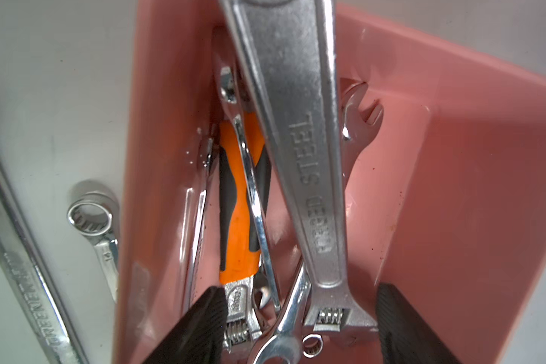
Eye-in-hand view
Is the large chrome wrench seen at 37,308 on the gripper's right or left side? left
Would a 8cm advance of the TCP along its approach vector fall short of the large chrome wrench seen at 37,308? no
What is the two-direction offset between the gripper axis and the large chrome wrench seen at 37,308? left by 16.3cm, down by 6.1cm
